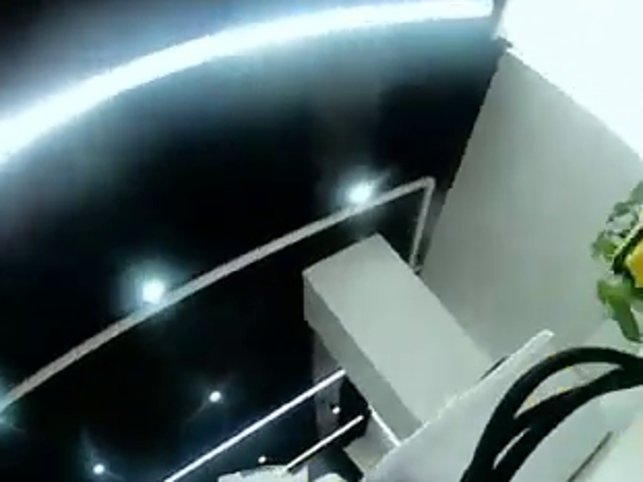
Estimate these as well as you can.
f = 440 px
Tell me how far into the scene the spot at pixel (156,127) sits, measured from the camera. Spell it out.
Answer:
Two hundred twenty-two centimetres
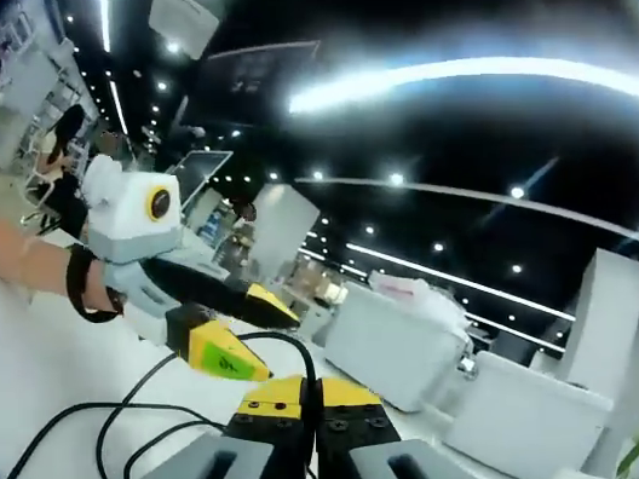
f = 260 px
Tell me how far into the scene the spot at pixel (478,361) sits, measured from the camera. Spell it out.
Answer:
Forty-seven centimetres
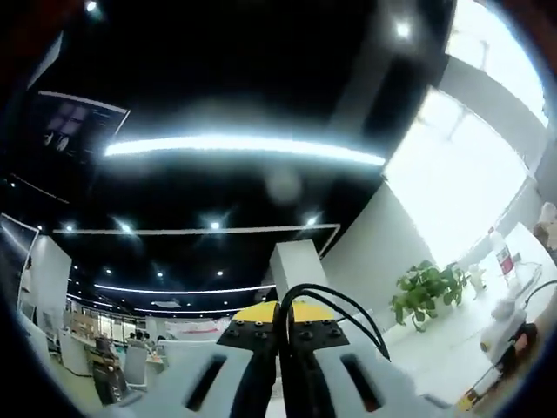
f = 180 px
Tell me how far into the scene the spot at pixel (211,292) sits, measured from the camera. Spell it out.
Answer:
Four hundred fifty-seven centimetres
